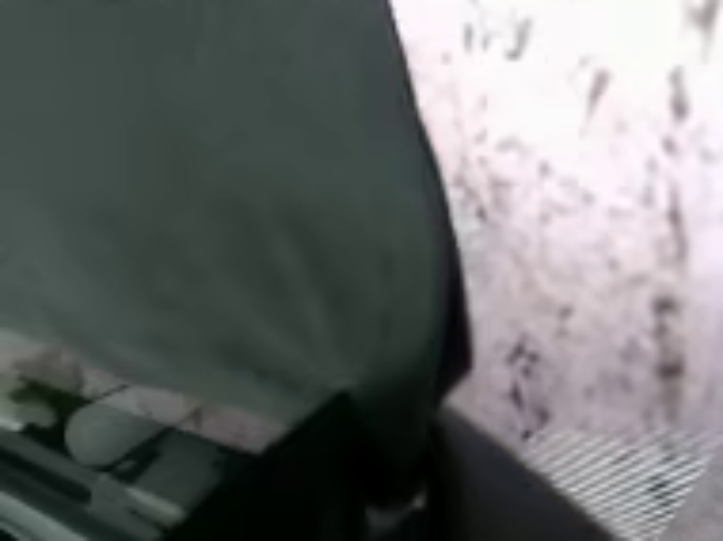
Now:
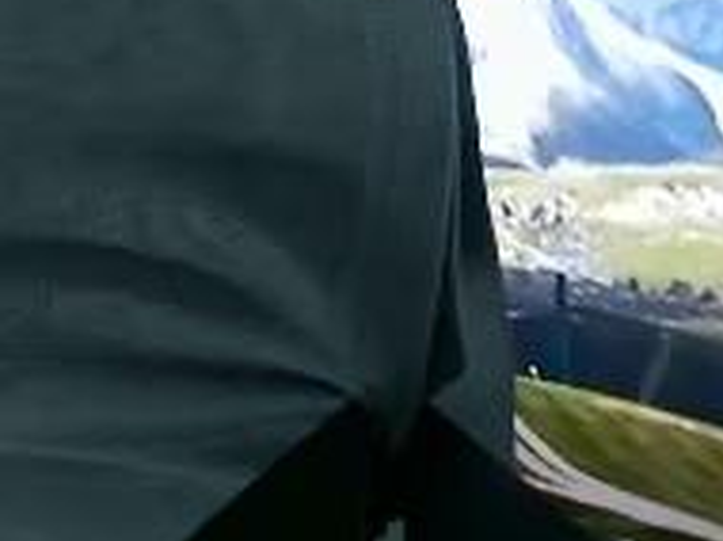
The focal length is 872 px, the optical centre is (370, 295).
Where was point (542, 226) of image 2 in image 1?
out of view
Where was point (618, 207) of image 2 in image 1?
out of view
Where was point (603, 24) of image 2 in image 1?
out of view
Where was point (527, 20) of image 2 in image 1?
out of view
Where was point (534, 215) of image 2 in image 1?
out of view
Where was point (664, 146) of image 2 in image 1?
out of view
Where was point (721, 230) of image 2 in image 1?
out of view
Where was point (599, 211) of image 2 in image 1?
out of view
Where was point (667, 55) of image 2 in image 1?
out of view
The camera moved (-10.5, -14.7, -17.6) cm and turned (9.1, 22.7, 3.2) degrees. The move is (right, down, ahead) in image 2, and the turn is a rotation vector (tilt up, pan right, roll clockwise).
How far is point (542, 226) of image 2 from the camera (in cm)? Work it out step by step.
In image 1: out of view, so can't triangulate
Estimated depth ~ 25.0 cm
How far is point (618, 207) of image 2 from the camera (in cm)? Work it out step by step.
In image 1: out of view, so can't triangulate
Estimated depth ~ 24.1 cm
